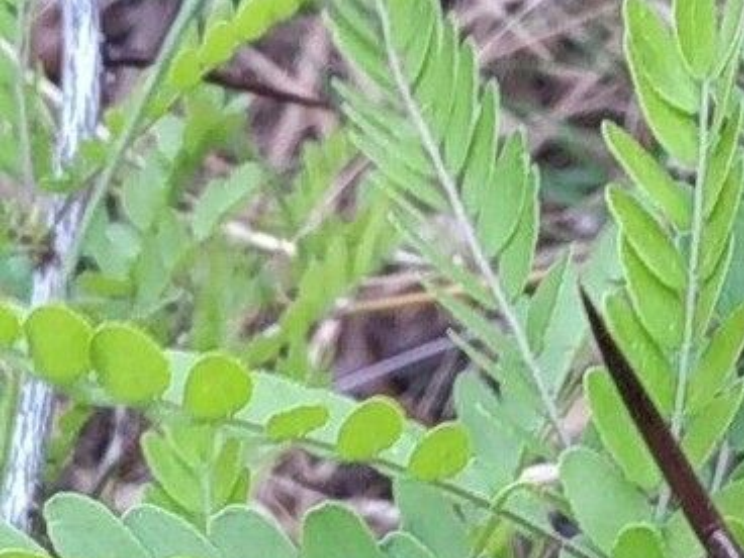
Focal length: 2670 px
1. So how far away from us is the spot at pixel column 708, row 211 in this picture, in mm?
310 millimetres.
2. So how far away from us is the thorn at pixel column 692, row 494 in this picture, in mm?
296 millimetres.
3. So how far away from us is the plant stem at pixel column 463, row 215 in this picture, in mm?
362 millimetres.
4. So how far away from us is the thin green stem at pixel column 692, row 261 in this picture, in mm?
312 millimetres.
5. So how far away from us is the spot at pixel column 528, row 306 in this picture, in mm?
355 millimetres.
6. So how far away from us is the spot at pixel column 700, row 251 in this picture, in mm?
312 millimetres.
7. Checking: how far is the spot at pixel column 528, row 306 from the spot at pixel column 700, row 251, in mm?
48 millimetres.
8. At what distance from the camera does the spot at pixel column 164, row 241 appear, in mm?
457 millimetres.
